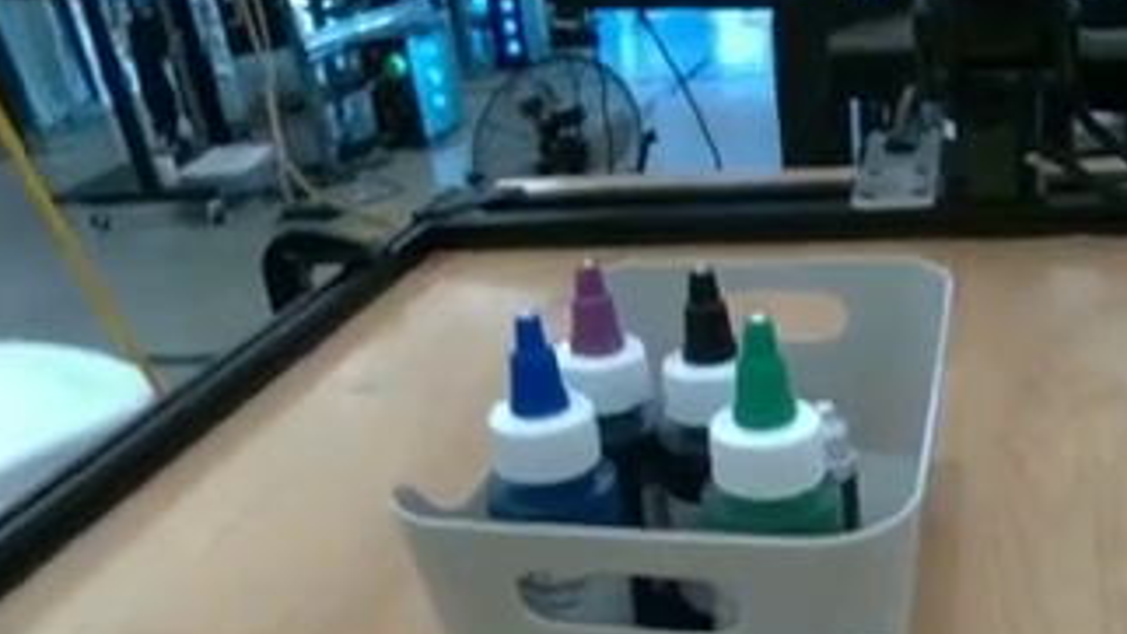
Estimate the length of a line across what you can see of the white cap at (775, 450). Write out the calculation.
True span ≈ 2.6 cm
Endpoints: (712, 450), (824, 450)
Span in the image = 824 - 712 = 112 px
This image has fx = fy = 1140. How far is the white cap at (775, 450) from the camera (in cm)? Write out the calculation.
Distance from the camera = focal length * true span / span in the image = 1140 * 2.6 / 112 = 26.5 cm
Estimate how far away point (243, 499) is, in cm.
47.6
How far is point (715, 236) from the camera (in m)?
0.727
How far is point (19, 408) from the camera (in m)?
1.190
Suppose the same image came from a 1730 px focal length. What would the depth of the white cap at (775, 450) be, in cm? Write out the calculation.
Distance from the camera = focal length * true span / span in the image = 1730 * 2.6 / 112 = 40.2 cm
